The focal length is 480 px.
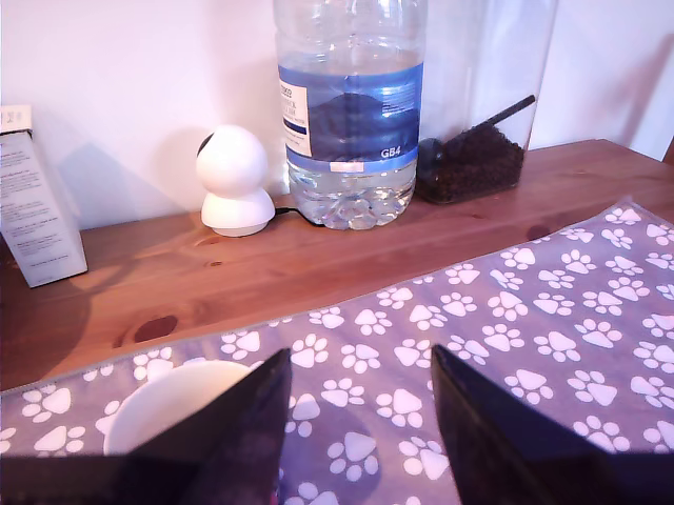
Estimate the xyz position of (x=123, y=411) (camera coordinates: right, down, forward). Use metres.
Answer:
(-0.108, 0.081, 0.246)

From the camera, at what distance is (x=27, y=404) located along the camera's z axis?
0.345m

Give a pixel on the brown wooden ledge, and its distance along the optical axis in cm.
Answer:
(211,284), 47.1 cm

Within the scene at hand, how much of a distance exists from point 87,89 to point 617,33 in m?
0.719

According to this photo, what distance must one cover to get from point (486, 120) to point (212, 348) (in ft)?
1.416

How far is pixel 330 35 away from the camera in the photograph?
0.425m

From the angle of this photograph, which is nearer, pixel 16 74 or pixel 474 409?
pixel 474 409

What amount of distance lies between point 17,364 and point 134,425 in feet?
0.657

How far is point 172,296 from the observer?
45.6cm

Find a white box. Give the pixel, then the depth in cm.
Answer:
[37,200], 42.0 cm

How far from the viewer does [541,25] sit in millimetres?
579

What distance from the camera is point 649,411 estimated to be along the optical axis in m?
0.325

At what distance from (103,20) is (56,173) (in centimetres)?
16.8

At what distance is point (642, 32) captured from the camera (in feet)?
2.373

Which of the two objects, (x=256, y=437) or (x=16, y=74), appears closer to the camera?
(x=256, y=437)

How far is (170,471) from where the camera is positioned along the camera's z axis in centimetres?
6.7

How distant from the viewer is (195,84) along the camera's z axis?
521mm

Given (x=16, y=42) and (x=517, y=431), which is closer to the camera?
(x=517, y=431)

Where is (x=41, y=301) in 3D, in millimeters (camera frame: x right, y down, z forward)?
(-279, 46, 457)
